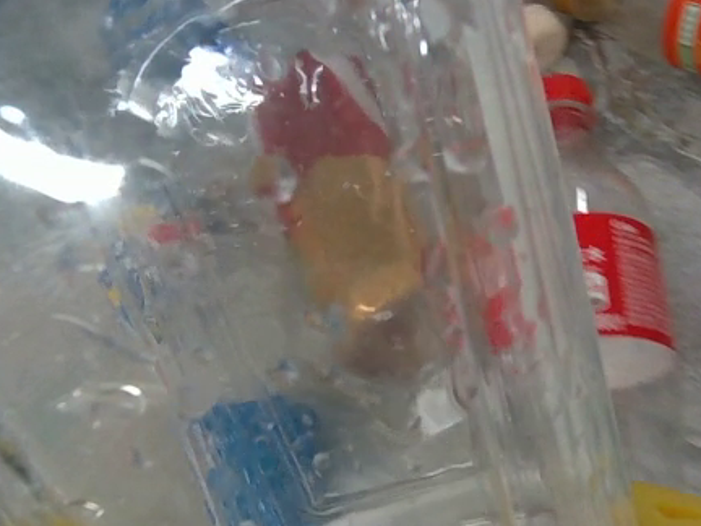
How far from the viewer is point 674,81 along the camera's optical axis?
0.29 meters

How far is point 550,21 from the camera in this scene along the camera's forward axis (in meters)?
0.30

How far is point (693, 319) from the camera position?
0.24 metres

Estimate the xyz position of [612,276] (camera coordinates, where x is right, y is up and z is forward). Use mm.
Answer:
(84, -4, 198)

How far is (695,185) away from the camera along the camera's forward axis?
262 millimetres

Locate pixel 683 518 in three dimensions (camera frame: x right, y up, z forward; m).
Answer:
(0.041, -0.031, 0.074)

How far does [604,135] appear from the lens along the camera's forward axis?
29.2cm

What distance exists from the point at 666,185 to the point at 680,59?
0.179 ft

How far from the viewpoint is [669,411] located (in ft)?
0.74

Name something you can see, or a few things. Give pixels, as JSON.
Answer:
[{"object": "clear bottle", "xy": [330, 289]}]

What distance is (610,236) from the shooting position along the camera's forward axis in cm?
20.5

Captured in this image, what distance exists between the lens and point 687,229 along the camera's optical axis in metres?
0.26
